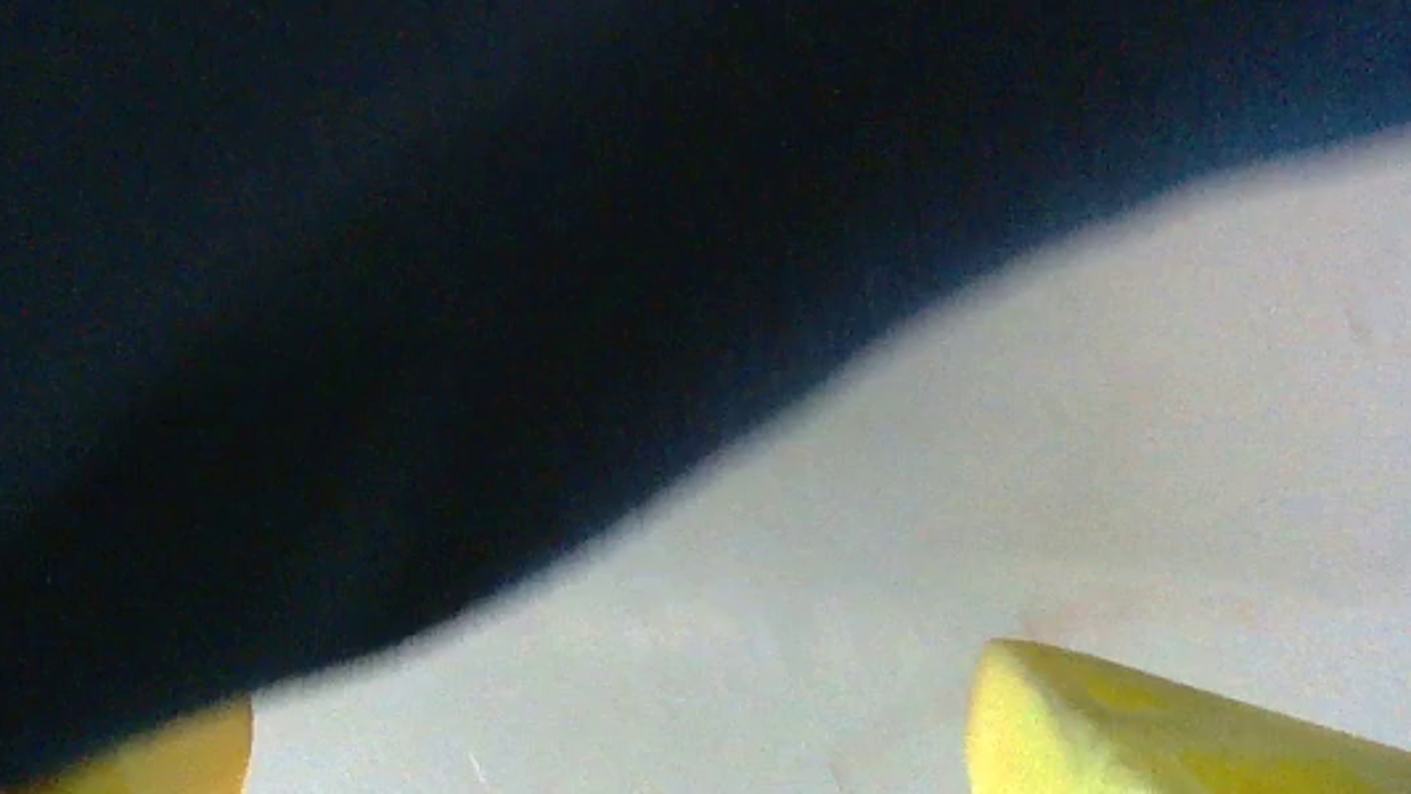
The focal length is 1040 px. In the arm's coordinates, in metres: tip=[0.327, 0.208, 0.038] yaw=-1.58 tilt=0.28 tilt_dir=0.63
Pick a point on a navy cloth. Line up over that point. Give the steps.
Navy cloth: at (416, 80)
Spot straight below the gripper: (645, 570)
Error right in the picture ~ -0.023 m
Error up in the picture ~ 0.054 m
Picture right, in the arm's axes = (cos(yaw), sin(yaw)) = (cos(-1.58), sin(-1.58)) = (-0.009, -1.000)
Picture up, in the arm's axes = (-sin(yaw), cos(yaw)) = (1.000, -0.009)
Move = error right * picture right + error up * picture up = -0.023 * (-0.009, -1.000) + 0.054 * (1.000, -0.009) = (0.054, 0.023) m
Target = tip + move = (0.327, 0.208) + (0.054, 0.023) = (0.381, 0.231) m
Distance to move = sqrt(0.054**2 + 0.023**2) = 0.059 m
Lined up before moving (within 0.02 m)? 0.059 >= 0.02, so no
